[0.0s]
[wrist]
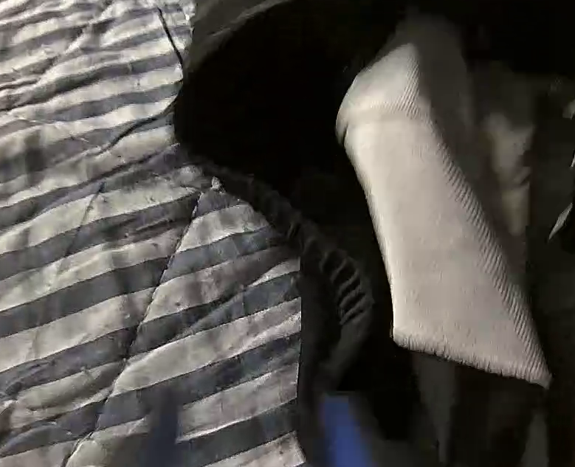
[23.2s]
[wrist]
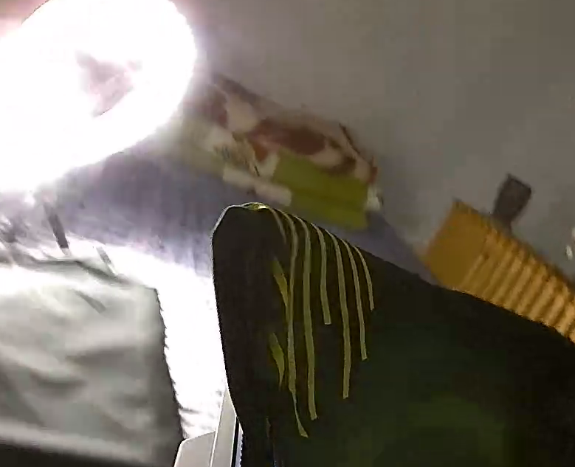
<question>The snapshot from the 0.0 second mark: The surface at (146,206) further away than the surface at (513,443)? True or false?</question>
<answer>true</answer>
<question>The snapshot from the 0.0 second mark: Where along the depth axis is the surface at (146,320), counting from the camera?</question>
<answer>It's about 6 inches away.</answer>
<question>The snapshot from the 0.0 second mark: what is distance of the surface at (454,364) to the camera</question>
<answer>Maybe 3 inches.</answer>
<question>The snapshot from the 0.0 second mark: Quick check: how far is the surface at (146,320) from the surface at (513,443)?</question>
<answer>I get 5 inches.</answer>
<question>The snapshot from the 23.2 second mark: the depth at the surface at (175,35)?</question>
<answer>24 inches or so.</answer>
